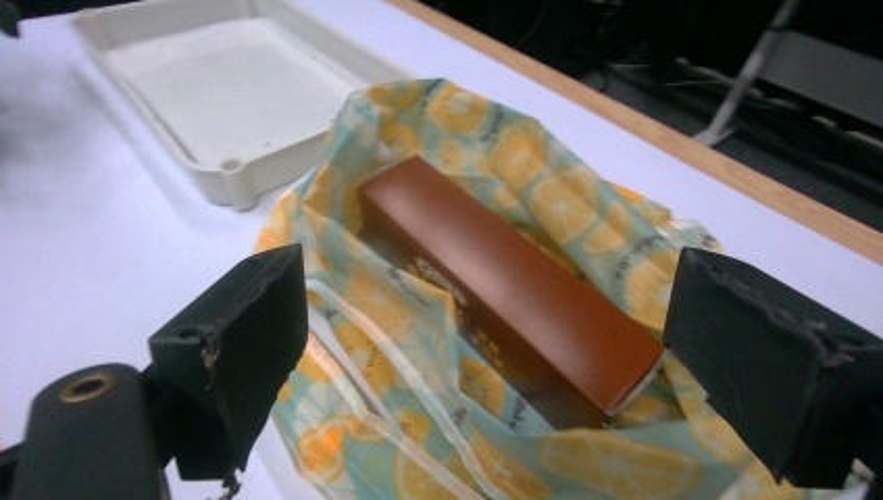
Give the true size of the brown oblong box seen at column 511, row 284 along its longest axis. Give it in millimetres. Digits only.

181

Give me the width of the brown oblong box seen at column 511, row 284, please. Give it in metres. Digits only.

0.063

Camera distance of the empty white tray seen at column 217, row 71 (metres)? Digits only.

0.465

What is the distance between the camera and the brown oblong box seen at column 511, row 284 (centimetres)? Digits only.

23.4

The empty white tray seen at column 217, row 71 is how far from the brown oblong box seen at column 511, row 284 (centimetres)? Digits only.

40.6

